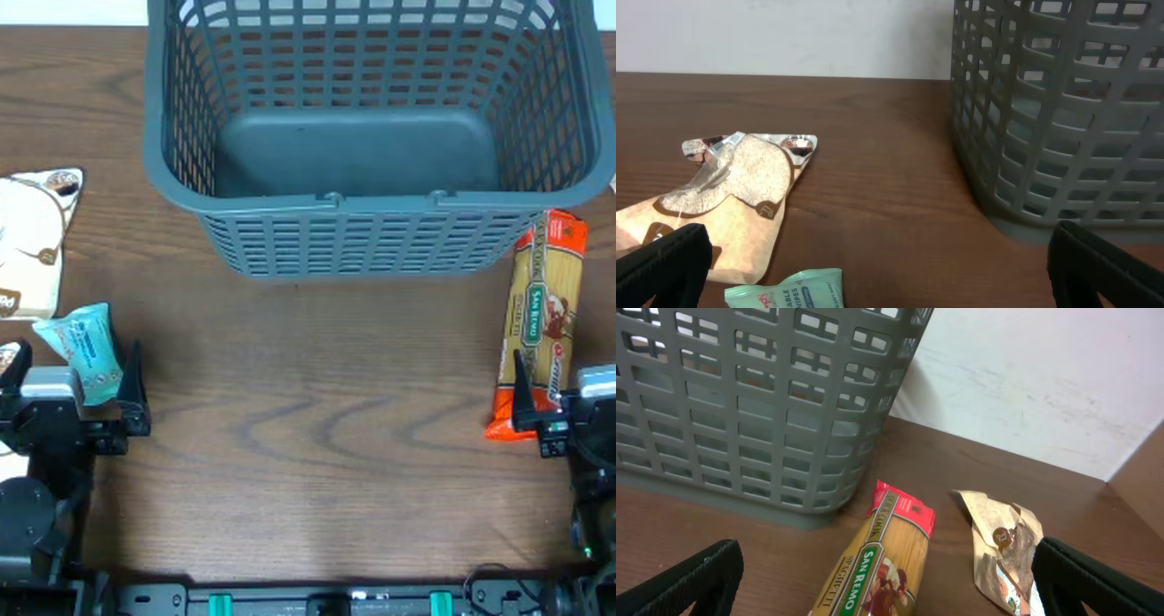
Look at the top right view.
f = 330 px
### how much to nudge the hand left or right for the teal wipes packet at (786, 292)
It's 5.2cm left.

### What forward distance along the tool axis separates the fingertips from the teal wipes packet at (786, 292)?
The teal wipes packet at (786, 292) is 7.9cm ahead.

